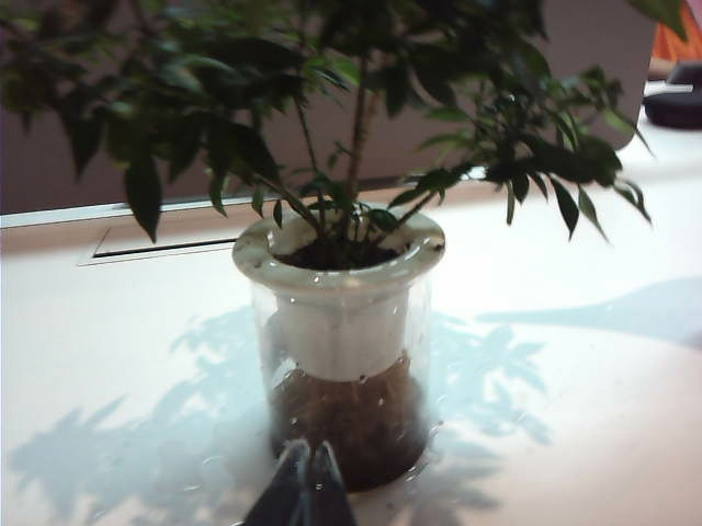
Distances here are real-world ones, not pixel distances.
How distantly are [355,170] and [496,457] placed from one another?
199 mm

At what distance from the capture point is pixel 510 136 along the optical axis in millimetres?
232

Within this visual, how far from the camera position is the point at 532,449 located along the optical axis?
12.12 inches

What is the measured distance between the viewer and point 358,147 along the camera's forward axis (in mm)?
211

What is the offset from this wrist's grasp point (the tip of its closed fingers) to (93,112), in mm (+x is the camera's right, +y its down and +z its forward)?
(-81, -90, 75)

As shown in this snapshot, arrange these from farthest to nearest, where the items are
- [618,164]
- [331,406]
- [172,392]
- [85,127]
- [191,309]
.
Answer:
[191,309], [172,392], [331,406], [618,164], [85,127]

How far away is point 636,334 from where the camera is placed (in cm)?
40.9

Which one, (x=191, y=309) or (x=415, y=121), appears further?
(x=415, y=121)

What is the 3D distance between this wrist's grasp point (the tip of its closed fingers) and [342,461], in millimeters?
199

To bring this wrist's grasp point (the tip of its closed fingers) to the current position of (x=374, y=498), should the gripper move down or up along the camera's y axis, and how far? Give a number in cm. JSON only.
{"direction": "down", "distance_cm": 9.4}

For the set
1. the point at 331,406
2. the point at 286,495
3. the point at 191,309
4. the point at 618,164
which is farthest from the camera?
the point at 191,309

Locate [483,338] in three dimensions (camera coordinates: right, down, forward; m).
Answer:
(0.102, 0.061, 0.413)

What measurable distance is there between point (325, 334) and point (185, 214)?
20.43 inches

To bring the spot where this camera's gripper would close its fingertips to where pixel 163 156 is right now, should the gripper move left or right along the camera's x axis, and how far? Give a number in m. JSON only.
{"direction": "left", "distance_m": 0.061}

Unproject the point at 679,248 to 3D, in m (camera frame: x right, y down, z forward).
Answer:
(0.348, -0.018, 0.545)

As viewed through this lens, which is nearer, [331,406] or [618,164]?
[618,164]

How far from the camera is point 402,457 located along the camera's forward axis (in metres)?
0.293

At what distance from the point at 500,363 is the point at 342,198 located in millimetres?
223

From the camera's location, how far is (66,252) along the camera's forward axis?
0.601 meters

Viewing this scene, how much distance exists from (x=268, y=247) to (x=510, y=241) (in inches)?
15.27

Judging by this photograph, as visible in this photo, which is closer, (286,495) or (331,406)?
(286,495)

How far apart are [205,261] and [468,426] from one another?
0.360m

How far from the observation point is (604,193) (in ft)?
2.326

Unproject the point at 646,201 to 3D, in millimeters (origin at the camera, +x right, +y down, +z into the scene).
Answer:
(386, -85, 675)

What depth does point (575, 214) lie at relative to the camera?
0.236 meters

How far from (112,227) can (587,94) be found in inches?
23.83

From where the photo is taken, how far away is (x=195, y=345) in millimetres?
419
